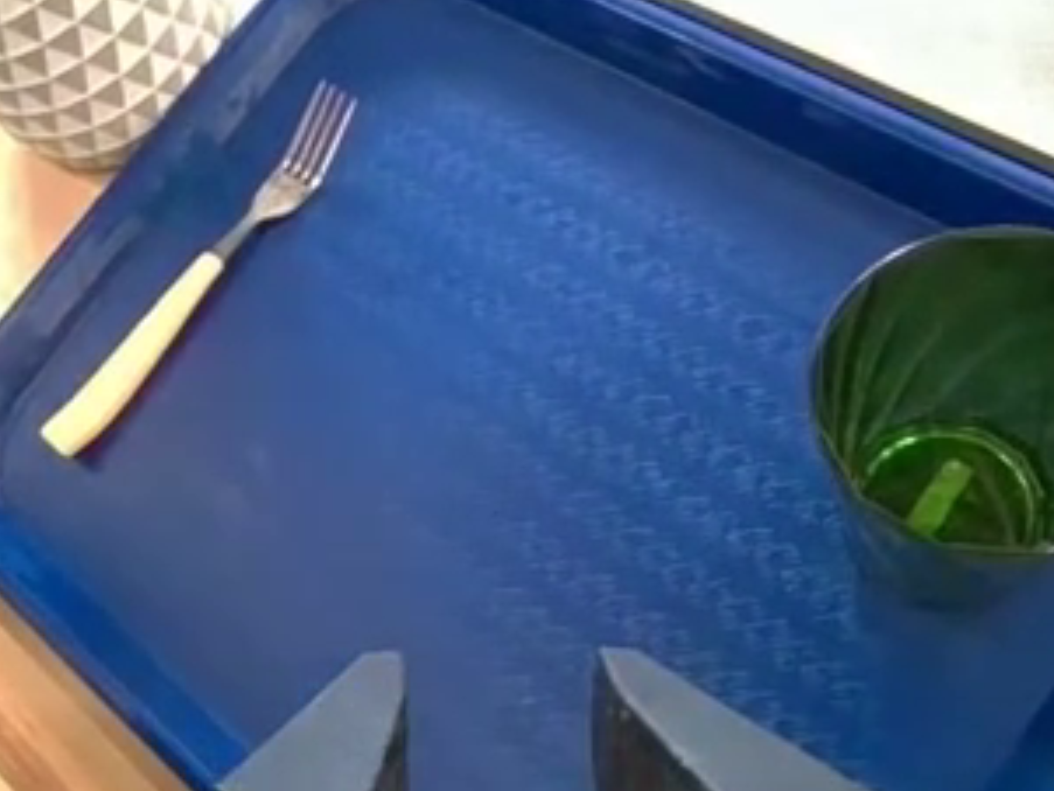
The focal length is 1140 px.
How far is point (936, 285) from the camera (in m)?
0.308
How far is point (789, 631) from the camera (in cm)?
39.4
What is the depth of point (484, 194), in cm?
48.4
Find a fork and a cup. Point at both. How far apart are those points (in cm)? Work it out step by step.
Fork: at (82, 418), depth ≈ 49.9 cm
Cup: at (1006, 376), depth ≈ 34.1 cm
Offset across the image ≈ 32.2 cm
Depth offset = 49.9 − 34.1 = 15.8 cm
Straight-line distance = √(offset across the image² + depth offset²) = √(32.2² + 15.8²) = 35.9 cm
